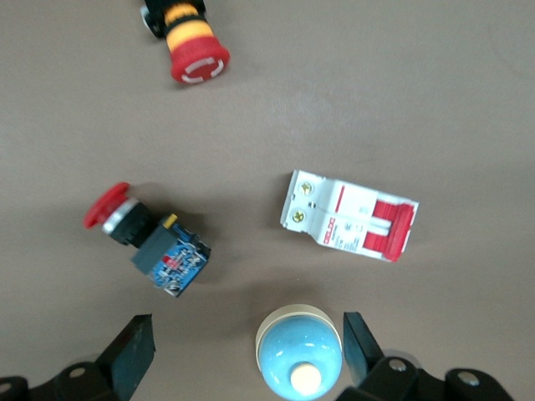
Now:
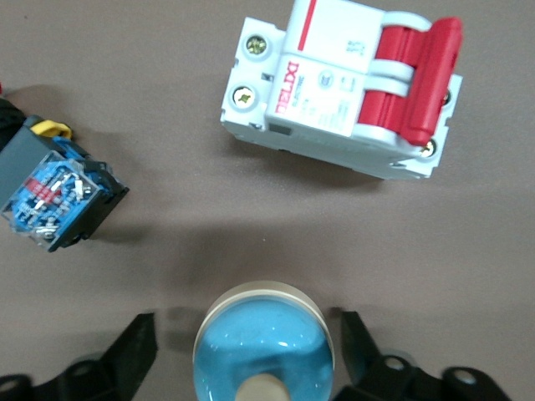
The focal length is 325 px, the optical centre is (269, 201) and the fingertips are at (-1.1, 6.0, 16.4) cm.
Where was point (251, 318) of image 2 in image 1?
[293, 330]
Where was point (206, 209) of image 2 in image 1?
[260, 261]
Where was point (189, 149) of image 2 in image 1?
[250, 224]
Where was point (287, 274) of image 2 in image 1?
[312, 299]
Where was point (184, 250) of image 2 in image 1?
[246, 285]
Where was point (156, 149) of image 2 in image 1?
[228, 224]
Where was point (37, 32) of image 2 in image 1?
[147, 148]
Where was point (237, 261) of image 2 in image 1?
[281, 292]
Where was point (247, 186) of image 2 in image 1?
[286, 247]
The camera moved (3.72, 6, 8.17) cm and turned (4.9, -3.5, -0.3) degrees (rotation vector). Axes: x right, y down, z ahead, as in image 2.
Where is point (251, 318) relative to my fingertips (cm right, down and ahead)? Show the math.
Same point in image 1: (293, 330)
Lens distortion: small
Corrected for the turn = (293, 330) rotated by (-4.9, 3.5, 0.3) degrees = (314, 365)
Shift in x = 314 - 251 = 63 px
Pixels from centre = 314 - 269 = 45 px
Depth = (focal length * move right - pixels from centre * move ahead) / shift = (325 * 3.72 - 45 * 8.17) / 63 = (1209 - 367.65) / 63 = 841.35 / 63 = 13.4 cm
Right of the camera = (x - centre x) * depth / focal length = (251 - 269) * 13.4 / 325 = -0.7 cm
Down from the camera = (y - centre y) * depth / focal length = (318 - 201) * 13.4 / 325 = 4.8 cm
Offset = (right, down, depth) - fingertips = (-0.7, 4.8, 13.4) - (-1.1, 6.0, 16.4) = (0.4, -1.2, -3.0) cm
Between the fingers? maybe
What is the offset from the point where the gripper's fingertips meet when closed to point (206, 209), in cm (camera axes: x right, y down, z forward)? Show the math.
Same point in image 1: (260, 261)
Lens distortion: small
Corrected for the turn = (260, 261) rotated by (-4.9, 3.5, 0.3) degrees = (279, 290)
Shift in y = 290 - 209 = 81 px
Pixels from centre = 290 - 201 = 89 px
Depth = (focal length * move down - pixels from centre * move ahead) / shift = (325 * 6 - 89 * 8.17) / 81 = (1950 - 727.13) / 81 = 1222.87 / 81 = 15.1 cm
Right of the camera = (x - centre x) * depth / focal length = (206 - 269) * 15.1 / 325 = -2.9 cm
Down from the camera = (y - centre y) * depth / focal length = (209 - 201) * 15.1 / 325 = 0.4 cm
Offset = (right, down, depth) - fingertips = (-2.9, 0.4, 15.1) - (-1.1, 6.0, 16.4) = (-1.8, -5.6, -1.3) cm
Between the fingers? no
